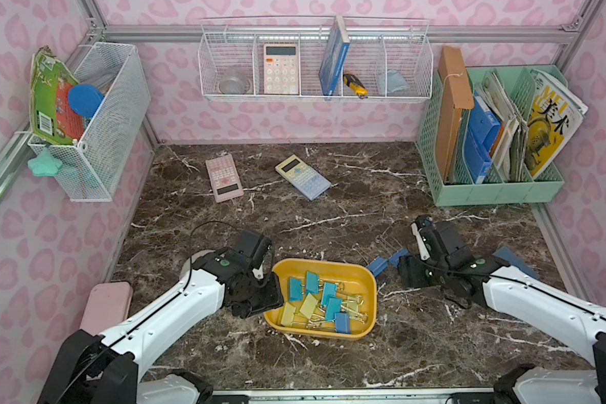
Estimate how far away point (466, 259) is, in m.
0.687
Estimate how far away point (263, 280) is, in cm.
78.0
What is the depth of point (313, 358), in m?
0.819
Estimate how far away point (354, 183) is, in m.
1.127
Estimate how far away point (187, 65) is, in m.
1.068
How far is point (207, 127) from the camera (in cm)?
123.2
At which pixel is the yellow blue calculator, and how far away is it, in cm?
(312, 183), 110.7 cm
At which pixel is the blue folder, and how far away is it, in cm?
(482, 115), 98.7 cm
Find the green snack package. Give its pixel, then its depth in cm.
(52, 118), 70.8 cm
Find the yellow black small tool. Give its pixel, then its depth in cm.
(353, 81), 96.9 cm
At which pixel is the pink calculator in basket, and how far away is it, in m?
(281, 71), 0.960 m
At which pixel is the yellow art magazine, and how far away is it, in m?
(549, 123), 1.018 m
